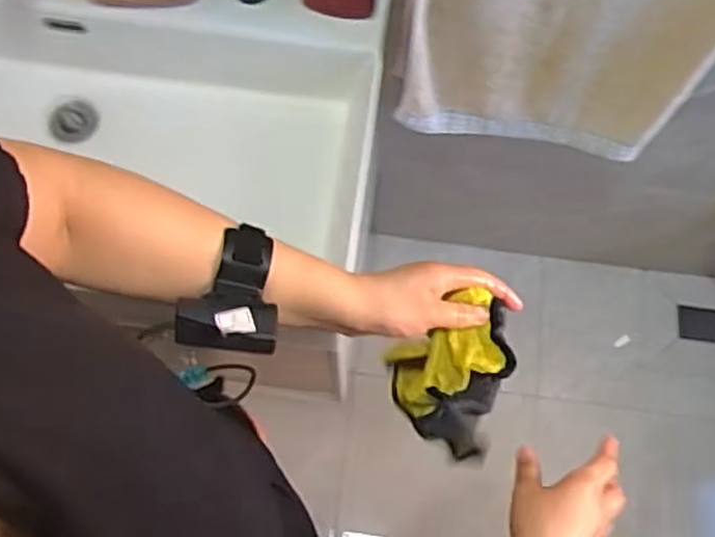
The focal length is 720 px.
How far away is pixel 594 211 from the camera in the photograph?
143.5 cm

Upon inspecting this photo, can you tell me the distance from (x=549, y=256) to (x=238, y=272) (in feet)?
4.247

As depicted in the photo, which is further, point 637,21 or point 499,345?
point 637,21

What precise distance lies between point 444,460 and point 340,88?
83.5cm

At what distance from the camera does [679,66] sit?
0.831m

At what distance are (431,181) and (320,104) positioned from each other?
50.2cm

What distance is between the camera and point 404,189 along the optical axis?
148.7 centimetres

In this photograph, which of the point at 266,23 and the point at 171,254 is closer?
the point at 171,254

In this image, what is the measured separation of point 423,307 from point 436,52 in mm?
454

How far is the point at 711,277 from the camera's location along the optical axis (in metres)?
1.667

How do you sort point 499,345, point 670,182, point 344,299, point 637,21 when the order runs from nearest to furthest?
point 344,299, point 499,345, point 637,21, point 670,182

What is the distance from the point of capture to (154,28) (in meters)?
0.947

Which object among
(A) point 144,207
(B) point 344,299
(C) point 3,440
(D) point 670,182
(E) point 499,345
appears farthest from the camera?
(D) point 670,182

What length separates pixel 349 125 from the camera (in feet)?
3.287

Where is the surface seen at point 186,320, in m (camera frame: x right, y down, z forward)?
(-0.118, 0.036, 0.505)

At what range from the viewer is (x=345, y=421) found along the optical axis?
1550 millimetres

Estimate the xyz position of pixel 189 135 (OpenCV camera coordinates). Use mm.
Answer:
(-240, -190, 1048)

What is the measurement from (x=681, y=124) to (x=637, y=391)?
26.66 inches

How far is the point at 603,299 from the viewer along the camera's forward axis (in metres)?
1.663

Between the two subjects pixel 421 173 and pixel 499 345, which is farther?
pixel 421 173

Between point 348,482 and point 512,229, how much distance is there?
0.650m

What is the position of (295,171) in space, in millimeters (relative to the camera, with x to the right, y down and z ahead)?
(-90, -140, 1056)

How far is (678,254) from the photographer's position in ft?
5.206
